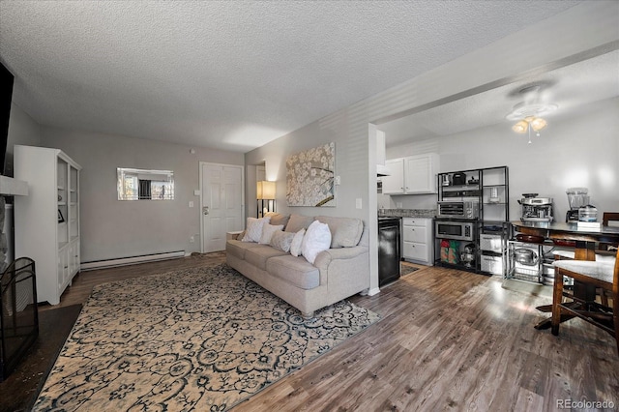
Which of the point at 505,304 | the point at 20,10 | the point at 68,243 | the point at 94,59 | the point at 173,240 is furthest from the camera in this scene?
the point at 173,240

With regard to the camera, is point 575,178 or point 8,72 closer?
point 8,72

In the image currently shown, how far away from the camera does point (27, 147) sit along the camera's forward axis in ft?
8.65

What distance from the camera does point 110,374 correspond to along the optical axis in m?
1.56

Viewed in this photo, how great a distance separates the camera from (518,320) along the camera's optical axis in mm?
2254

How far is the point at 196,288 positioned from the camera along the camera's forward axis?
10.3ft

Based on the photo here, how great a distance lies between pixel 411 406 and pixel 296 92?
2959 millimetres

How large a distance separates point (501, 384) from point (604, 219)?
8.88 feet

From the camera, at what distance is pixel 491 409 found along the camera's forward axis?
50.6 inches

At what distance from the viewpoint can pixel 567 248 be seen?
3.26 m

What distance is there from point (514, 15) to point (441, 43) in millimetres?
453

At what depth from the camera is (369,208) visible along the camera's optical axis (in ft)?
9.73

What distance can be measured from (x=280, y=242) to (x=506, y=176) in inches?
153

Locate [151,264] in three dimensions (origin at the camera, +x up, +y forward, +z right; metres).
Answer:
(-1.11, 4.46, -2.99)

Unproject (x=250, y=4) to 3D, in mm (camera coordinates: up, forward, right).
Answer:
(1332, 1558, -393)

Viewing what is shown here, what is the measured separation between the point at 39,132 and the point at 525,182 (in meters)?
7.92

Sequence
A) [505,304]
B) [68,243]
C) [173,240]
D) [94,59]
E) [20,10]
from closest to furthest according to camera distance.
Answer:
1. [20,10]
2. [94,59]
3. [505,304]
4. [68,243]
5. [173,240]

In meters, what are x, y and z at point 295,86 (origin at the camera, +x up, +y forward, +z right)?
(1.34, 2.65, -0.16)

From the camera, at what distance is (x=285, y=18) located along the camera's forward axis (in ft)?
5.50

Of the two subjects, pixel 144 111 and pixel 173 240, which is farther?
pixel 173 240

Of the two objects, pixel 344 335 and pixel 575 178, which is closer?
pixel 344 335

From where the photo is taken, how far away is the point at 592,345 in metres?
1.82

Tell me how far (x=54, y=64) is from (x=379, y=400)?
3.80m
